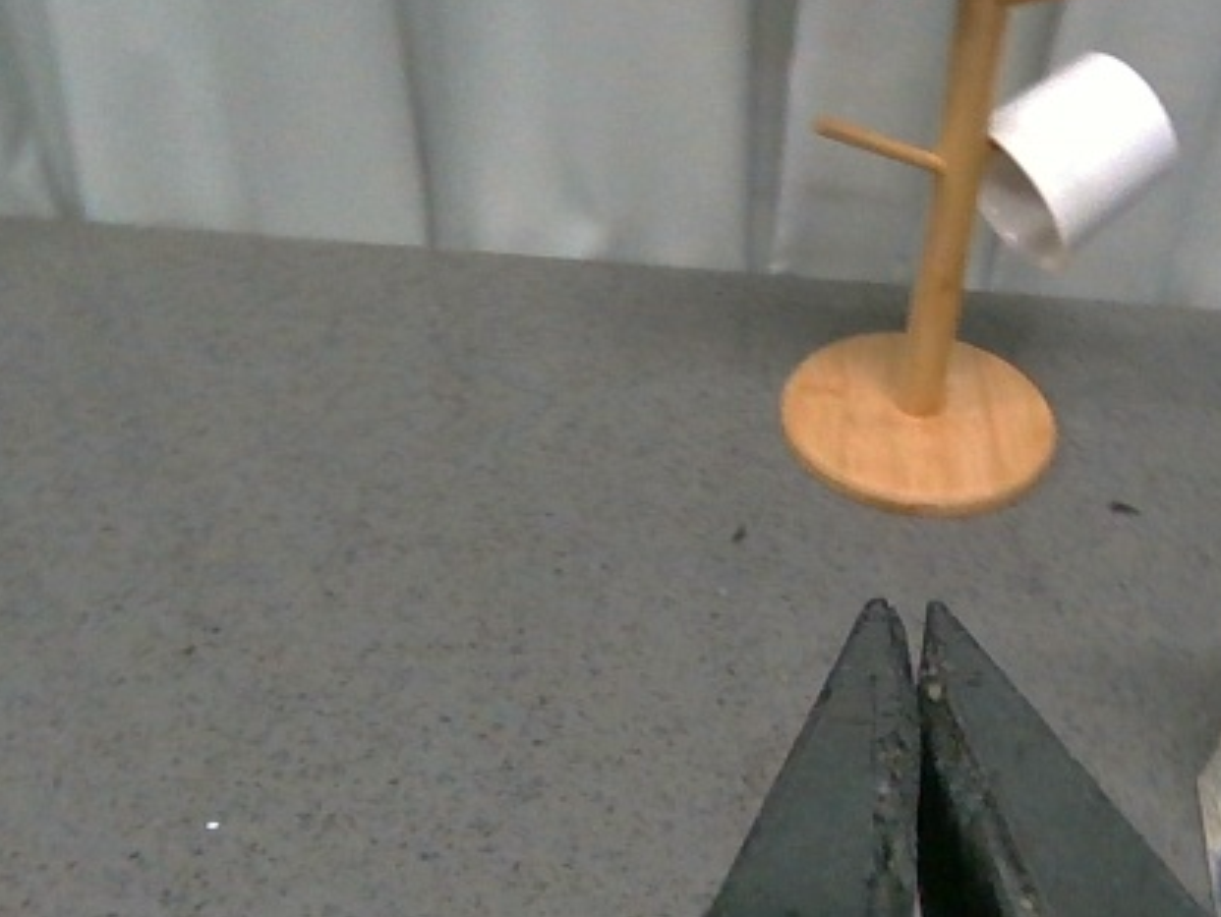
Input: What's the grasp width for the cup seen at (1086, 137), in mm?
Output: 64 millimeters.
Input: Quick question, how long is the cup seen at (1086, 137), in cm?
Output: 9.2 centimeters.
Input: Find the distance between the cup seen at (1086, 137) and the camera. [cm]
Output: 47.8 centimeters.
